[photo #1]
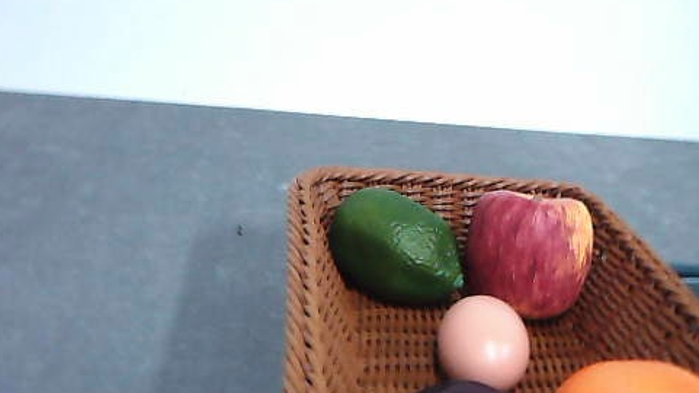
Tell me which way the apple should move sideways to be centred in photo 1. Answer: Left
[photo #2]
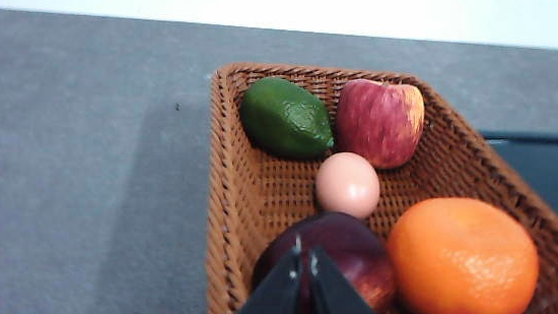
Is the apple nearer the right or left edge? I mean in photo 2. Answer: Right
